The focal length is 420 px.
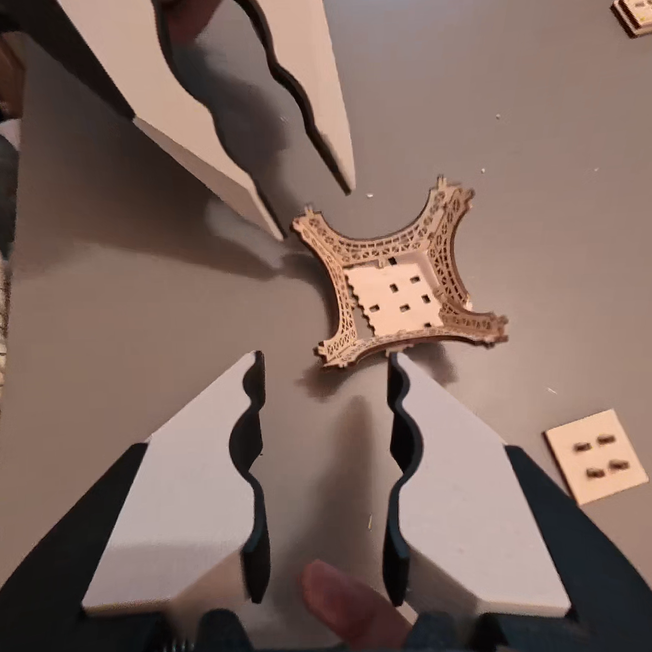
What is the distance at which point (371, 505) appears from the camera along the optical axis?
162 mm

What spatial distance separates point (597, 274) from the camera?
0.205m

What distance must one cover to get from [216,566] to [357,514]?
0.111 m

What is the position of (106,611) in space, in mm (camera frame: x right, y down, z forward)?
(-32, 42, 55)

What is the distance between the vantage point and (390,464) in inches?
6.64

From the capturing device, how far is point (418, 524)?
6.9cm

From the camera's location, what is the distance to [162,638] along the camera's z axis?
0.181 feet

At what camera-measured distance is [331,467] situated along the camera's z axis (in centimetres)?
16.8

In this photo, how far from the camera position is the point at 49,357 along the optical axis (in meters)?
0.185

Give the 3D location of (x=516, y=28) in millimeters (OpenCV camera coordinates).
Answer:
(106, -160, 265)

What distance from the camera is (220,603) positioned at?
0.062m

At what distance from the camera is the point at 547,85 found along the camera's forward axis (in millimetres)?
250

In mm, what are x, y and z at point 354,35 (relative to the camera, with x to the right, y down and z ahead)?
(16, -155, 261)

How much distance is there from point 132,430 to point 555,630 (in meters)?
0.166
